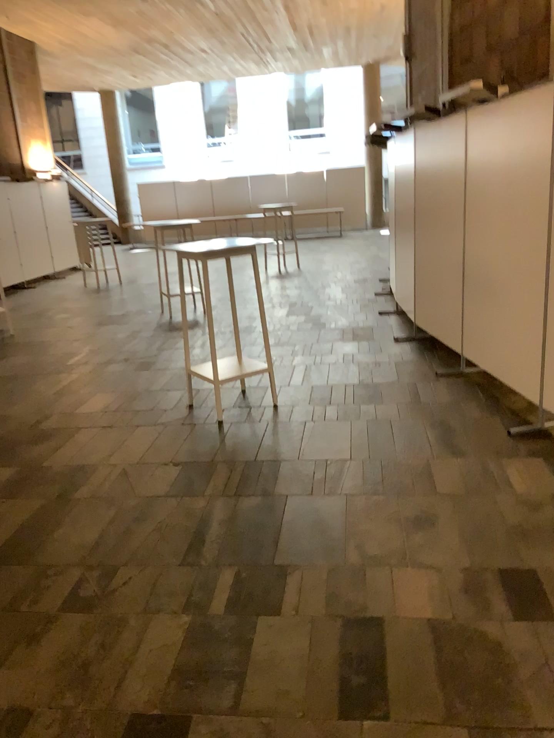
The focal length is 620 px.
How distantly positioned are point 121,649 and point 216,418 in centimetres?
213

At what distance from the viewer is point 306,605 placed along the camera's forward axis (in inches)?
89.8

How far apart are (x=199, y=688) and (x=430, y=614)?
84 cm

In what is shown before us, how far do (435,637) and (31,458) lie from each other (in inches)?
106

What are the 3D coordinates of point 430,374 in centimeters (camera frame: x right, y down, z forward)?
(117, 11, 467)

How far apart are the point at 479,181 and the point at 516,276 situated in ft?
2.75

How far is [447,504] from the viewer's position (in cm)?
288

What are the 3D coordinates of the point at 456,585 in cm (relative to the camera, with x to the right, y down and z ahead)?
(68, 85, 232)

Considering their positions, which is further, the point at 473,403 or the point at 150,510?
the point at 473,403

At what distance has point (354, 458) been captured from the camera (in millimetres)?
3416

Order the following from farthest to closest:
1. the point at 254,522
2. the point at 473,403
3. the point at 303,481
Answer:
the point at 473,403 > the point at 303,481 > the point at 254,522

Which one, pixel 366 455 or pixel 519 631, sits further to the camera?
pixel 366 455

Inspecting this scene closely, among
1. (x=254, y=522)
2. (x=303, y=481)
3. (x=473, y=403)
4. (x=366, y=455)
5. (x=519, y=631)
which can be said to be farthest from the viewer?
(x=473, y=403)

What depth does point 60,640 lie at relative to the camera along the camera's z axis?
221 centimetres

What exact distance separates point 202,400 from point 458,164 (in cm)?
254

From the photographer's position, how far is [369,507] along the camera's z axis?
9.56 feet

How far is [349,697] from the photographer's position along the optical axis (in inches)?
73.1

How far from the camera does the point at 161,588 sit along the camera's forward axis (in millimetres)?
2447

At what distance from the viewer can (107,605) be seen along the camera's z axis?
2371 millimetres

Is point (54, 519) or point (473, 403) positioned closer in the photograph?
point (54, 519)

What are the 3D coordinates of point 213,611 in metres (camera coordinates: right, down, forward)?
(-0.23, 0.93, 2.29)

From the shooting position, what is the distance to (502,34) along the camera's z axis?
3908 mm

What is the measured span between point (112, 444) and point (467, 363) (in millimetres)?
2700
